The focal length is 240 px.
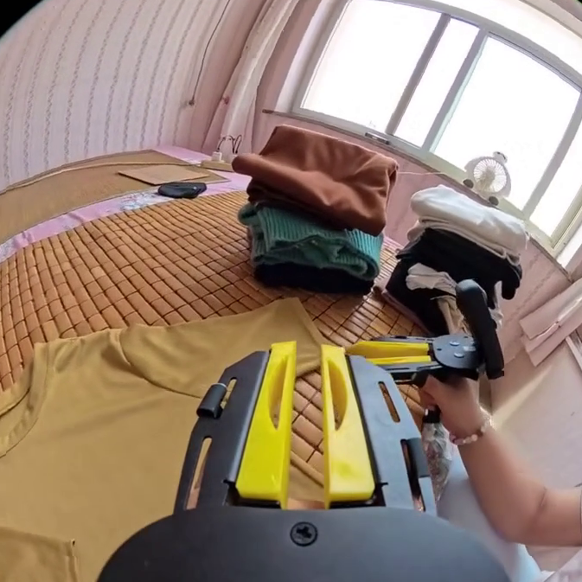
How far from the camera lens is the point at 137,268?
1.532 feet

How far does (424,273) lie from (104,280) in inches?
27.51

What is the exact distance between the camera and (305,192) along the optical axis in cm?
45.8

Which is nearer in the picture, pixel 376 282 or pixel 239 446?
pixel 239 446

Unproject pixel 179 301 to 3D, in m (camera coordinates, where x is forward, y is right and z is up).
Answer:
(0.425, -0.205, -0.013)

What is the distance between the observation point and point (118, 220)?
61.4 cm

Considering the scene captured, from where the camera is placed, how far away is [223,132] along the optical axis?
1805 mm

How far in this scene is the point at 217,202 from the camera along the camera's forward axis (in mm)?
867

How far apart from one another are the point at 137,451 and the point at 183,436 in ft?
0.201

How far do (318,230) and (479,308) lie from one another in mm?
306

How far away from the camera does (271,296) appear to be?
19.99 inches

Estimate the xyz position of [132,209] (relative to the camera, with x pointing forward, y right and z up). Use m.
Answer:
(0.687, -0.506, 0.282)

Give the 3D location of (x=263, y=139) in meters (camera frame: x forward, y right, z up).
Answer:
(1.901, -0.250, 1.296)

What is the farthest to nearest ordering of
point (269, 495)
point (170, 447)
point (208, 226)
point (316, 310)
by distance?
point (208, 226), point (316, 310), point (170, 447), point (269, 495)

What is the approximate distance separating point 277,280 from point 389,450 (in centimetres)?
47.6

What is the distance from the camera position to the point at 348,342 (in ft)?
1.470

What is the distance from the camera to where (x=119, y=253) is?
0.492 m

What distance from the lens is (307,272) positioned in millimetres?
527

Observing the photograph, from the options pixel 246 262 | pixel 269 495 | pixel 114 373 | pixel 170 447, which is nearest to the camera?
pixel 269 495

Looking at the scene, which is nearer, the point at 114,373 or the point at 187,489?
the point at 187,489

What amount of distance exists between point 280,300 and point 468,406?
381 millimetres

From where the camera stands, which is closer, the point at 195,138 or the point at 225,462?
the point at 225,462

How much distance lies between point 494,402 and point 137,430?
2.090 m
